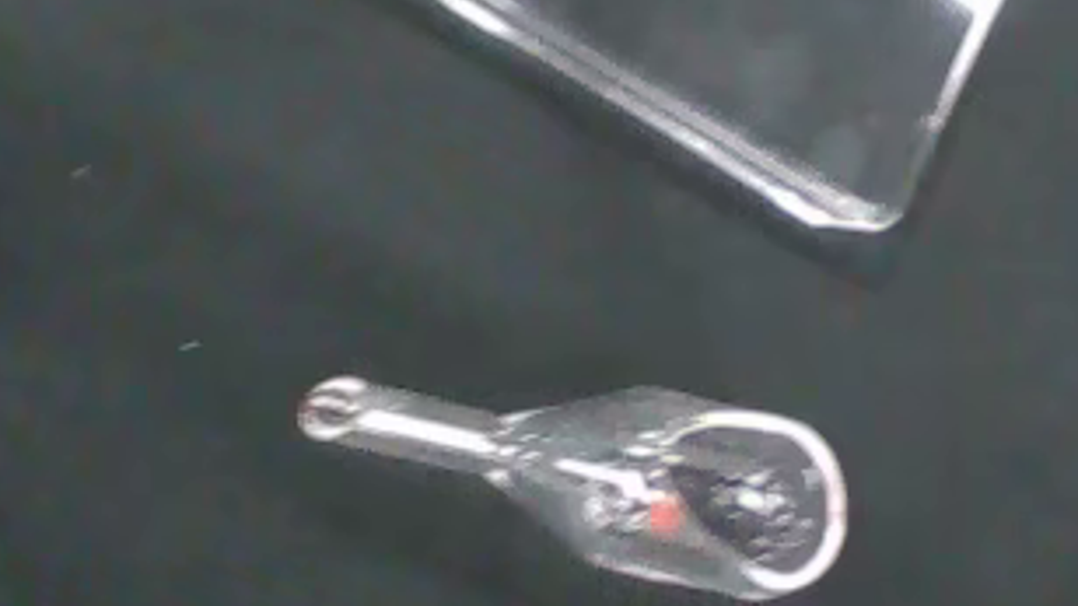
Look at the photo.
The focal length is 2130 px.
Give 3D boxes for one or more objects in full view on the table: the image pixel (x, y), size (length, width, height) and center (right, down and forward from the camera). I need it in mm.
- clear plastic scoop: [645, 485]; [107, 36, 23]; [9, 35, 416] mm

